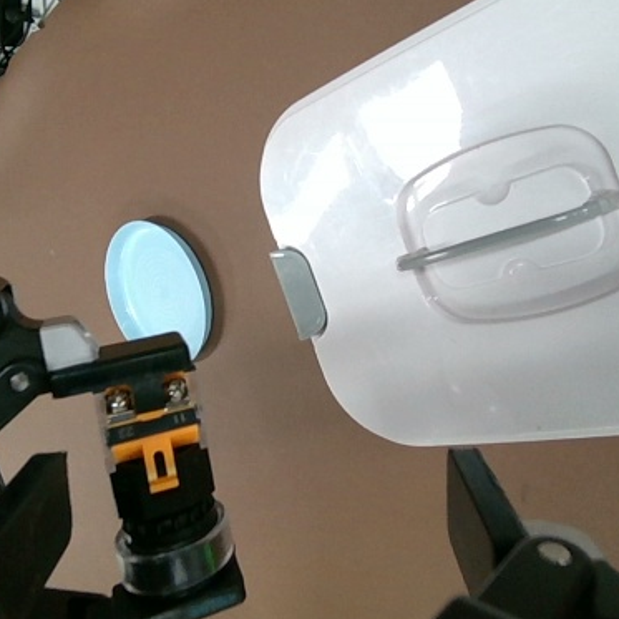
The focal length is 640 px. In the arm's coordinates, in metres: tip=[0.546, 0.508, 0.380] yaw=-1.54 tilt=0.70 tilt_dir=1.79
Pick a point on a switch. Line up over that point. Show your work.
Switch: pixel (160, 467)
Where the gripper would land: (552, 258)
Offset right in the picture ≈ -0.107 m
Offset up in the picture ≈ -0.073 m
Picture right, in the arm's axes = (cos(yaw), sin(yaw)) = (cos(-1.54), sin(-1.54)) = (0.031, -1.000)
Picture up, in the arm's axes = (-sin(yaw), cos(yaw)) = (1.000, 0.031)
Move = offset right × picture right + offset up × picture up = -0.107 × (0.031, -1.000) + (-0.073) × (1.000, 0.031) = (-0.076, 0.105) m
Goal = tip + move = (0.546, 0.508) + (-0.076, 0.105) = (0.470, 0.613) m
Distance to move = √((-0.076)² + 0.105²) = 0.130 m
Already lined up (within 0.02 m)? 0.130 ≥ 0.02, so no
